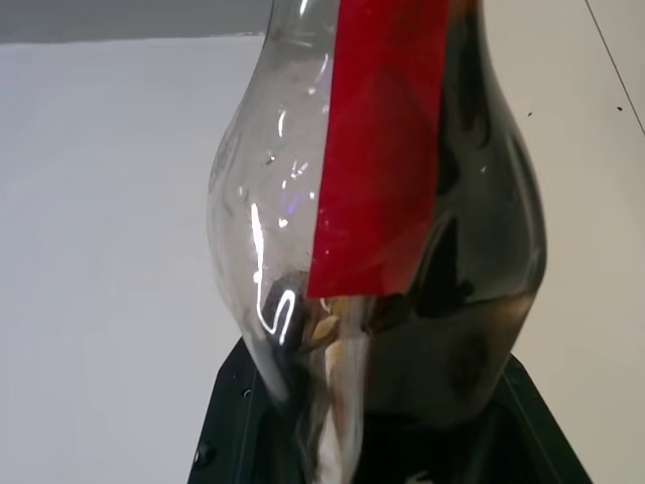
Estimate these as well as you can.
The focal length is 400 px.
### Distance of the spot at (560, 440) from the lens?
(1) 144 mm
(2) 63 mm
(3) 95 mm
2

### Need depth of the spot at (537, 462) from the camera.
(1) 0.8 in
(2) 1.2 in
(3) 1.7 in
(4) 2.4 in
4

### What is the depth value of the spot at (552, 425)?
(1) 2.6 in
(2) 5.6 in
1

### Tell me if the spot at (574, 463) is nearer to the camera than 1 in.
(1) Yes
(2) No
2

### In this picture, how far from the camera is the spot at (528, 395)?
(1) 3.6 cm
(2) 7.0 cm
2

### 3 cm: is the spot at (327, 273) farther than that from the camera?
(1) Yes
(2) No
1

